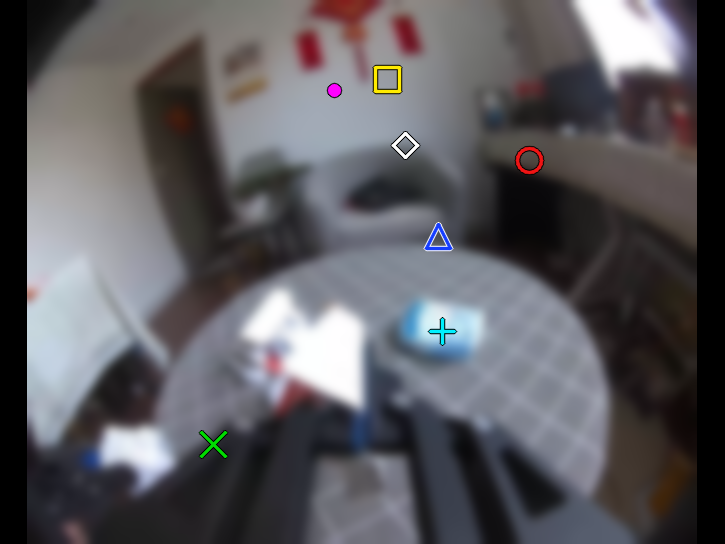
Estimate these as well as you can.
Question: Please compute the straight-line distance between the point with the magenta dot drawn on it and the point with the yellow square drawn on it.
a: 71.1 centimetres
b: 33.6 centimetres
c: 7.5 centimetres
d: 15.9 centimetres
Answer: b: 33.6 centimetres

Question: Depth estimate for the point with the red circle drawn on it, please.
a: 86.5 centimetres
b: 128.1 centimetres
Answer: a: 86.5 centimetres

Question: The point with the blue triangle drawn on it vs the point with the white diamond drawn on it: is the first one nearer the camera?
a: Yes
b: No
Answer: a: Yes

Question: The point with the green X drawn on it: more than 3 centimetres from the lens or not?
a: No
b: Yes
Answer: b: Yes

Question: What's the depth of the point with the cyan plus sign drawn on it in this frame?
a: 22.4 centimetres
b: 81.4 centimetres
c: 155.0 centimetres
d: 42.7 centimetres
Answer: a: 22.4 centimetres

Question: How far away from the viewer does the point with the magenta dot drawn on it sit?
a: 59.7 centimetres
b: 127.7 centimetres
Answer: b: 127.7 centimetres

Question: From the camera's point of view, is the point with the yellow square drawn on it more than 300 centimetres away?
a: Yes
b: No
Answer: b: No

